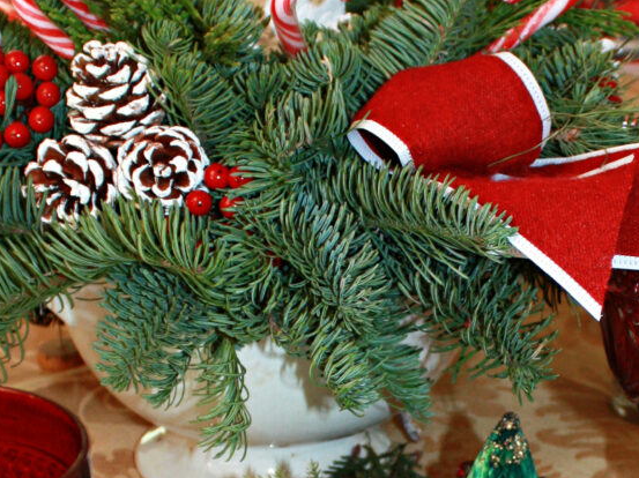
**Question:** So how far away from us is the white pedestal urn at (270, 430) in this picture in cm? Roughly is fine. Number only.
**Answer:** 76

